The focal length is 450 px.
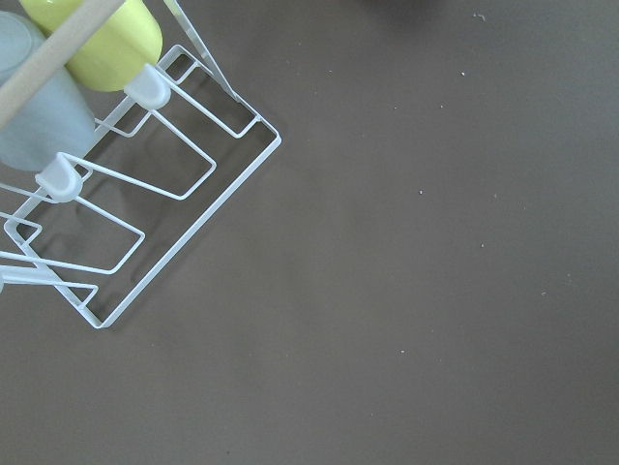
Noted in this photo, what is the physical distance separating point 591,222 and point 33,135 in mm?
417

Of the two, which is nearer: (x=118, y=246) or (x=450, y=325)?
(x=450, y=325)

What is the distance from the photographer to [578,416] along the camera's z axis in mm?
346

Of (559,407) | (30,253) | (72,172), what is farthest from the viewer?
(30,253)

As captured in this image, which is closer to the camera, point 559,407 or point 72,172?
point 72,172

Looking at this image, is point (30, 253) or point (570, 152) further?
point (30, 253)

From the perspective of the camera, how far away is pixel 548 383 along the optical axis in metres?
0.351

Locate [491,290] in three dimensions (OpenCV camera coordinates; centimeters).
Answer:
(14.7, 4.4, 36.4)

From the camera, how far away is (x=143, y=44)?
0.312 meters

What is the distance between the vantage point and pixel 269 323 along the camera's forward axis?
377mm

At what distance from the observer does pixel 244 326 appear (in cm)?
37.9

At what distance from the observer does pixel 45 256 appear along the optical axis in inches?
15.84

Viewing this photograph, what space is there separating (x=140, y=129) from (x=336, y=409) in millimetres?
298

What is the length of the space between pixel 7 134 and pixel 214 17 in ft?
0.718

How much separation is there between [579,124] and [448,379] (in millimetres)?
237

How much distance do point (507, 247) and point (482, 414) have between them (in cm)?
13.4

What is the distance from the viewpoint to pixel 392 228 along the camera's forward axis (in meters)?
0.378

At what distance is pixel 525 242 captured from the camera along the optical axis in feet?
1.203

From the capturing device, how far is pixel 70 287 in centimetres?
39.6

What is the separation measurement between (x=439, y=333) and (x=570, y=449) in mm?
129

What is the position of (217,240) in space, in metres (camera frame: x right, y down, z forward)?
(-0.080, 0.005, 0.390)

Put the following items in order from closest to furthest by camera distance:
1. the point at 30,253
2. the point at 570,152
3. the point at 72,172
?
the point at 72,172 < the point at 570,152 < the point at 30,253

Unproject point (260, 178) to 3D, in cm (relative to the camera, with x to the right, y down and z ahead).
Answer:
(-4.3, -4.9, 39.4)
